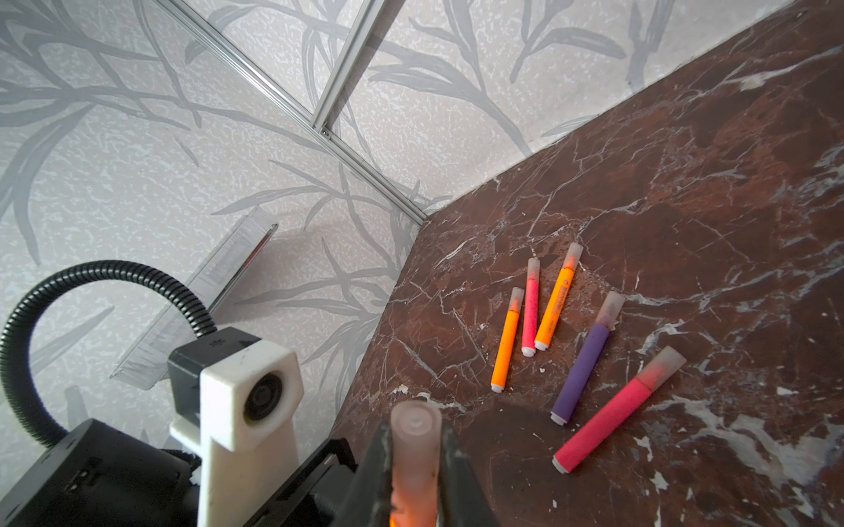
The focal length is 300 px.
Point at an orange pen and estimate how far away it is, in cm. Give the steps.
Position in the image: (508, 337)
Endpoints: (496, 392), (518, 287)
Size in pixels = sqrt((518 - 496)**2 + (392 - 287)**2) = 107 px
True size ~ 13.3 cm
Depth = focal length * true size / size in pixels = 300 * 13.3 / 107 = 37.3 cm
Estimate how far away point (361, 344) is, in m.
0.789
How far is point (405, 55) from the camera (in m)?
0.585
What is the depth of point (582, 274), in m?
0.355
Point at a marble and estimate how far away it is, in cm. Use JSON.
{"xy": [693, 187], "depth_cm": 30.5}
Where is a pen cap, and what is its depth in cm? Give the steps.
Position in the image: (666, 363)
Endpoints: (643, 384), (677, 352)
Size in pixels = sqrt((677 - 643)**2 + (384 - 352)**2) = 47 px
True size ~ 3.5 cm
Depth = focal length * true size / size in pixels = 300 * 3.5 / 47 = 22.3 cm
